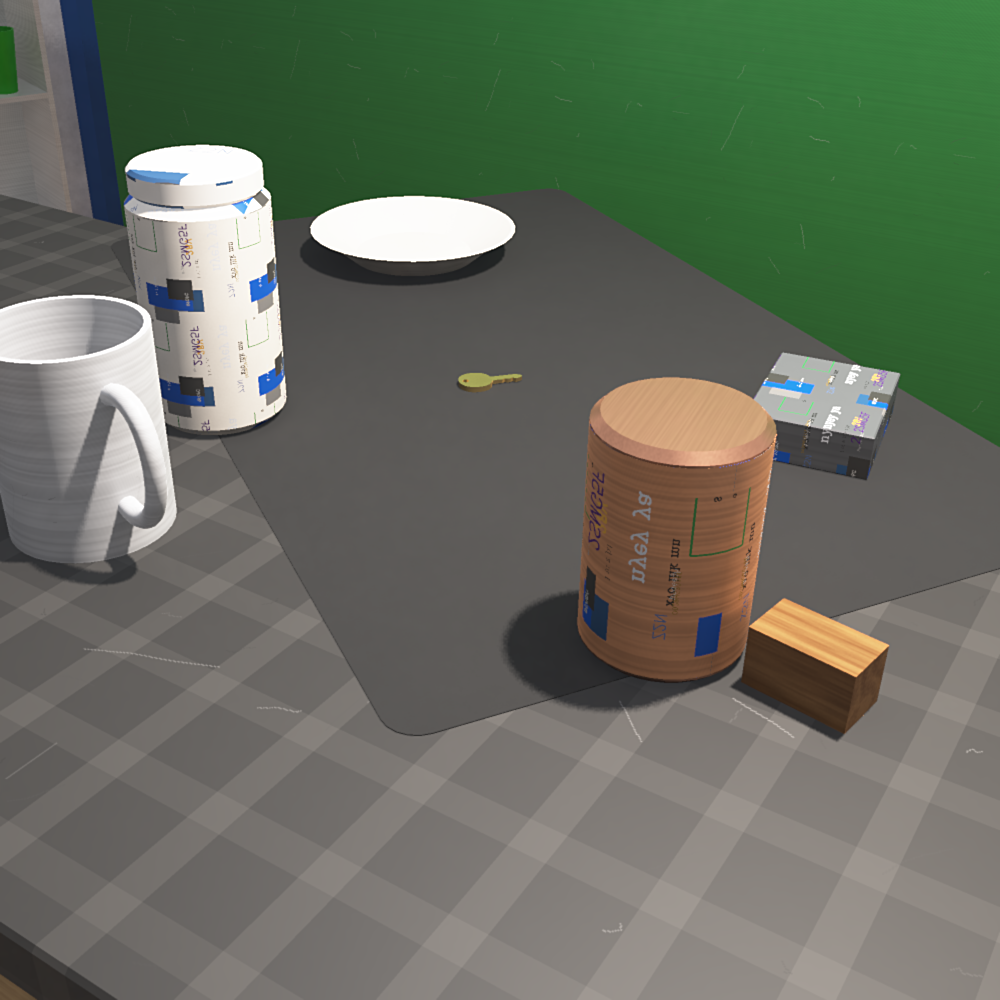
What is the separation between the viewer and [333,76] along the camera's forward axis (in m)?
1.274

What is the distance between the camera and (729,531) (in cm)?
48.2

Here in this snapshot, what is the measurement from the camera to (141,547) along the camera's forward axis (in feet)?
1.982

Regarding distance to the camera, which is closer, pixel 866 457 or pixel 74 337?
pixel 74 337

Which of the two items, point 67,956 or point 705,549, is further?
point 705,549

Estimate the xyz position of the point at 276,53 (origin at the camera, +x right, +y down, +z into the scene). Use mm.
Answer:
(-234, -468, 1301)

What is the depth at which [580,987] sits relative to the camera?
0.390 metres

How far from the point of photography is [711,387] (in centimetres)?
51.3

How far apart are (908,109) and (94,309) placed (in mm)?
678

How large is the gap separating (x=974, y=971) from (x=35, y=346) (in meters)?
0.491

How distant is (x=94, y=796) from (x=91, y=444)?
175mm

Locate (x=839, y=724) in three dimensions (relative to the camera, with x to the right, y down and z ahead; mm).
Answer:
(135, 90, 495)

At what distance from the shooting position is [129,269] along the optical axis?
93.7 centimetres

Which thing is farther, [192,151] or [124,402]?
[192,151]

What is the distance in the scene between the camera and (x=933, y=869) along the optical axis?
43.4 cm

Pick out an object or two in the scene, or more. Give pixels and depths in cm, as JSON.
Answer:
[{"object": "key", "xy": [484, 381], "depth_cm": 76.6}, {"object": "mug", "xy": [82, 430], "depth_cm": 56.0}]

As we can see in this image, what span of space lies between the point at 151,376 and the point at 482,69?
70.5 centimetres

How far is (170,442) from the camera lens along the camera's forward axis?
2.294ft
